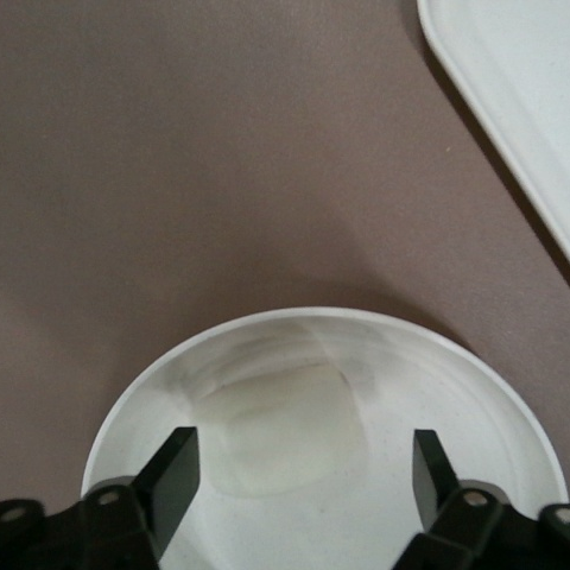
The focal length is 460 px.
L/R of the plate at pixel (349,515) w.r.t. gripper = Right.
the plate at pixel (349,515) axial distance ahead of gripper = 3.6 cm.
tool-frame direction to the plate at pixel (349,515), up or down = Down.
